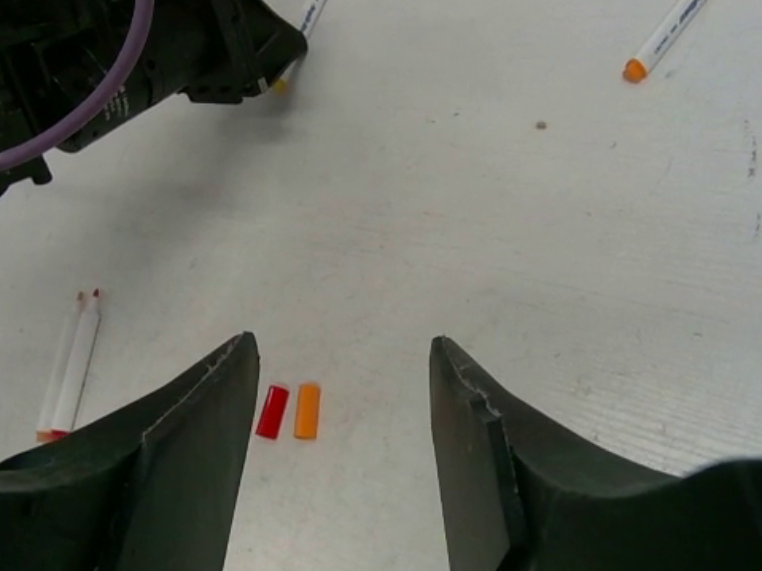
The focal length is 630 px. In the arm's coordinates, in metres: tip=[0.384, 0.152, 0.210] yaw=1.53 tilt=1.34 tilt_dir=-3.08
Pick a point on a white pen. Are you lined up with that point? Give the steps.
White pen: at (638, 67)
Where the gripper would land if it went straight down: (515, 466)
Error right in the picture ≈ 0.093 m
Error up in the picture ≈ 0.210 m
Picture right, in the arm's axes = (cos(yaw), sin(yaw)) = (cos(1.53), sin(1.53)) = (0.041, 0.999)
Picture up, in the arm's axes = (-sin(yaw), cos(yaw)) = (-0.999, 0.041)
Move = error right · picture right + error up · picture up = 0.093 · (0.041, 0.999) + 0.210 · (-0.999, 0.041) = (-0.206, 0.102) m
New position = tip + move = (0.384, 0.152) + (-0.206, 0.102) = (0.178, 0.254) m
Length of the move = √((-0.206)² + 0.102²) = 0.230 m
Lined up (within 0.02 m)? 0.230 ≥ 0.02, so no
